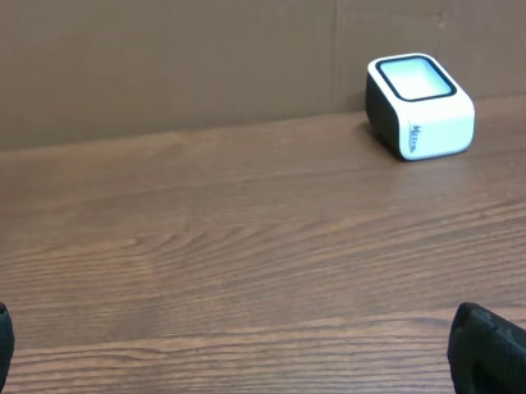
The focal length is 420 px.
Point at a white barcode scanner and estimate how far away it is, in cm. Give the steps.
Position in the image: (420, 109)
Endpoints: (368, 113), (470, 98)
Apparent span = √((470 - 368)² + (113 - 98)²) = 103 px
Real span ≈ 11.5 cm
Depth = focal length · real span / apparent span = 420 · 11.5 / 103 = 46.9 cm
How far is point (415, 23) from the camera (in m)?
0.56
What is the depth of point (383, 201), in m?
0.42
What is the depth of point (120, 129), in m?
0.64
